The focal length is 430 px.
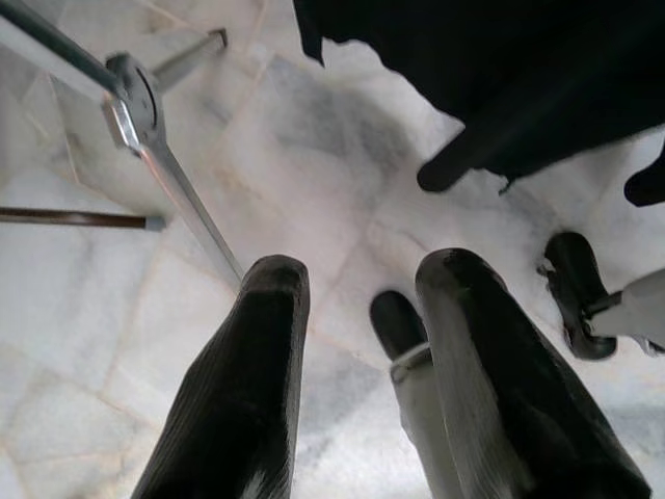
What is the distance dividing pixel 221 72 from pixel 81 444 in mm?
631

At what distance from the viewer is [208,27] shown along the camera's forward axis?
2.156 ft

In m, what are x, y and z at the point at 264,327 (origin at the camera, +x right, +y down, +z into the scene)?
(-0.011, 0.012, 0.066)

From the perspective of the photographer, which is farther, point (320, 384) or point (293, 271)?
point (320, 384)

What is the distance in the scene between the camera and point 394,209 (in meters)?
0.642

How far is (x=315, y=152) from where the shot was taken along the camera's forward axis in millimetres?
648

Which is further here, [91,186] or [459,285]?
[91,186]

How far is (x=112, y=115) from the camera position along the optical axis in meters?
0.314

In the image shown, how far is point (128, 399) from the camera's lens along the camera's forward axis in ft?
2.175

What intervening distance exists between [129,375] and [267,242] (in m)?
0.305

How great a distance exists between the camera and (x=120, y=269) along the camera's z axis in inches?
26.06

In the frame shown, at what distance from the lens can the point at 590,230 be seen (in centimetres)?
62.9

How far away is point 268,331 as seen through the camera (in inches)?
2.59

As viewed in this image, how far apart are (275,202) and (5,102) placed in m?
0.472

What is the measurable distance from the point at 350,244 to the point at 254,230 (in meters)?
0.151

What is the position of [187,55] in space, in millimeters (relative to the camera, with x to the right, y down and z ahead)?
(-179, -235, 500)

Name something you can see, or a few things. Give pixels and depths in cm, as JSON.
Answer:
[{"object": "marble floor", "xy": [311, 155], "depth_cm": 64.8}]

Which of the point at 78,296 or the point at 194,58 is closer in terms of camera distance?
the point at 194,58
